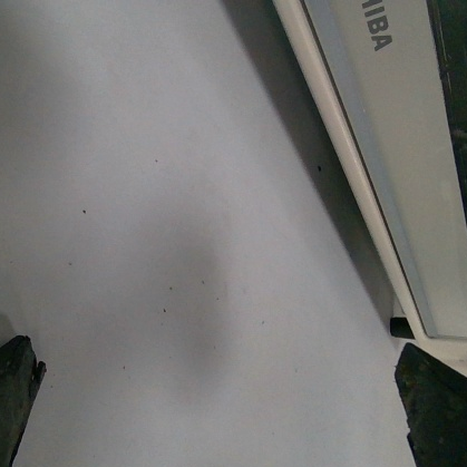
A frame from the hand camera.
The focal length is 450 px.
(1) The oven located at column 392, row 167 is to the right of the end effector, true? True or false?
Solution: true
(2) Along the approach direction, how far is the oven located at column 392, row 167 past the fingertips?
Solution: roughly 111 mm
